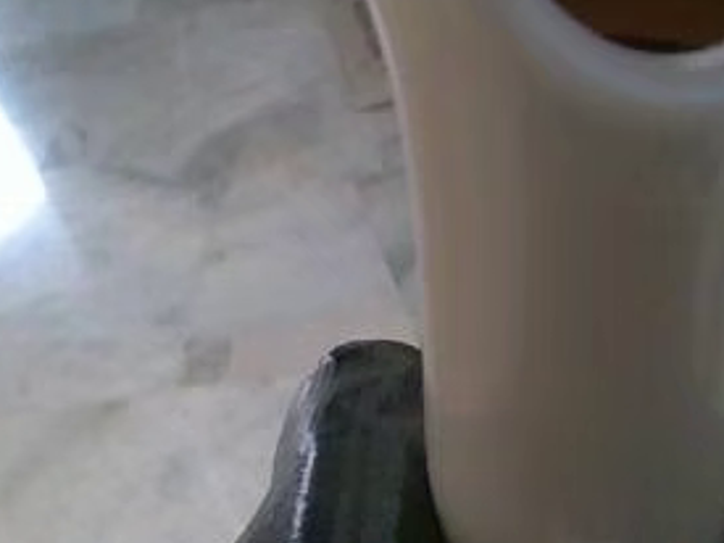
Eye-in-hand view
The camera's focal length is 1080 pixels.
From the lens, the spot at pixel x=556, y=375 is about 5.6 cm away.
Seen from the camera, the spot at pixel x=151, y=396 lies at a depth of 125.7 cm.
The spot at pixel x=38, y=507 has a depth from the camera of 116.9 cm.
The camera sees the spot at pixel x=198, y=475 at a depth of 114.4 cm.
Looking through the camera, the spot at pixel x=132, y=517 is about 112.4 cm away.
